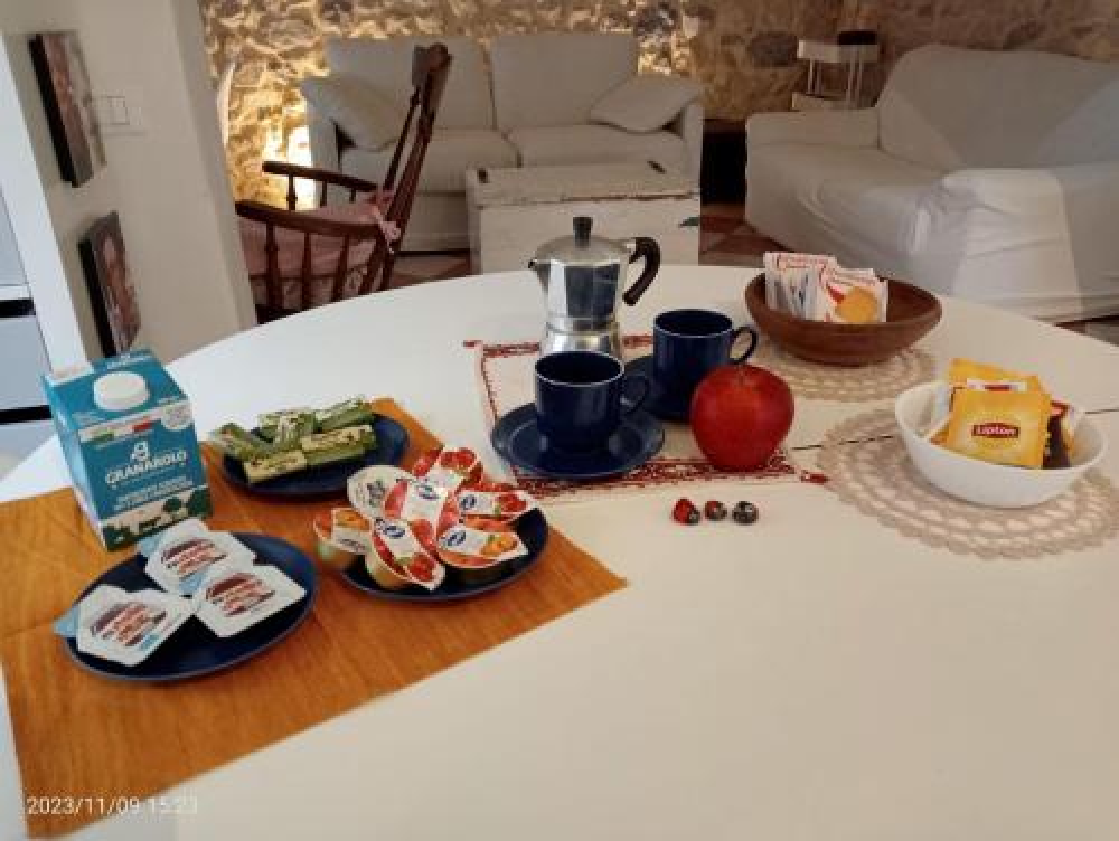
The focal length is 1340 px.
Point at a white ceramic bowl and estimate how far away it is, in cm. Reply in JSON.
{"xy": [985, 473], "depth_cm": 113.3}
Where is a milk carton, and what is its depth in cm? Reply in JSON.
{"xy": [128, 446], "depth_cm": 111.0}
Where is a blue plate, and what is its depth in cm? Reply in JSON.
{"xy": [195, 634], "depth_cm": 100.7}
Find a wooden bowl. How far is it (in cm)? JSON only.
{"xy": [849, 336], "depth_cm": 137.9}
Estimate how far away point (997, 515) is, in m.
1.149
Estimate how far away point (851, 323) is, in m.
1.400
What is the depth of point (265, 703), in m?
0.965
